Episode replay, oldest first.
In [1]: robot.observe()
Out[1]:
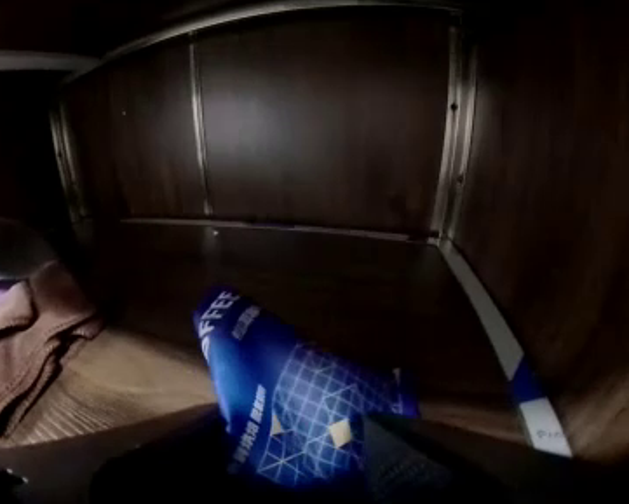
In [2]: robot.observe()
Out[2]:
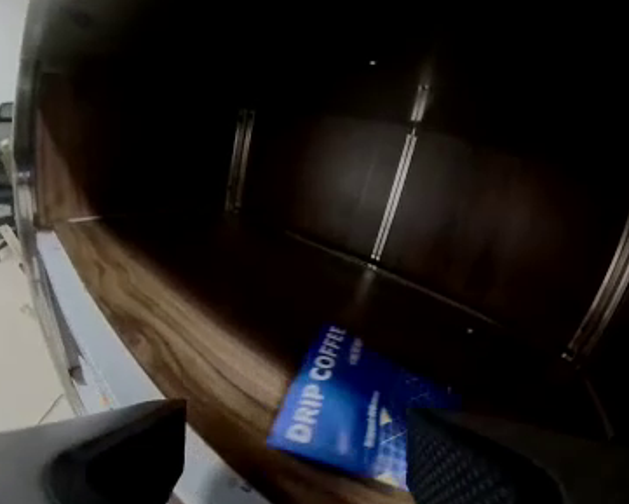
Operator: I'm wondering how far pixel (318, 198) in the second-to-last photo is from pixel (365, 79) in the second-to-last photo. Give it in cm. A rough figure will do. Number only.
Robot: 18
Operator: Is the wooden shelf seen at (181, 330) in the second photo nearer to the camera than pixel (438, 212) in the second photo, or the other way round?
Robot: wooden shelf seen at (181, 330) in the second photo
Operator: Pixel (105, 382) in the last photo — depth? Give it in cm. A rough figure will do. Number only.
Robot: 11
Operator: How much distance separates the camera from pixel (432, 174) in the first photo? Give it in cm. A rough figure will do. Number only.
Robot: 37
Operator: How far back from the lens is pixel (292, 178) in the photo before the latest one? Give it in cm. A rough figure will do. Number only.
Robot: 41
